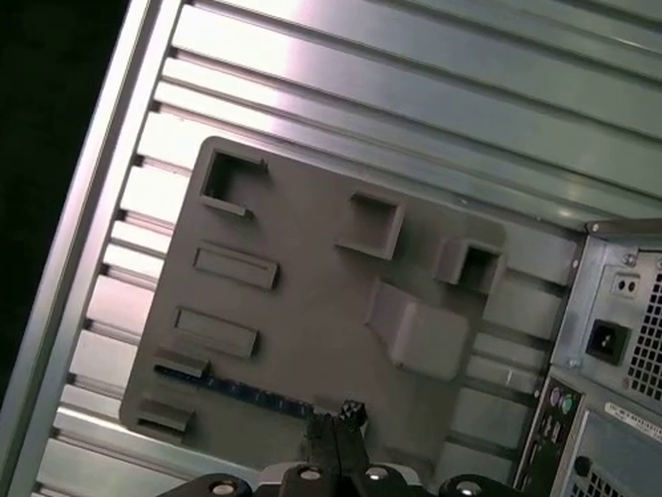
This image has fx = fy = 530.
Q: distance between pixel x=36, y=382 and pixel x=273, y=229, in cm?
Answer: 19.8
Q: distance between pixel x=411, y=332 and pixel x=8, y=63, in cm?
Answer: 124.8
Q: distance between pixel x=53, y=327 and pixel x=225, y=63, in cm?
Answer: 22.1
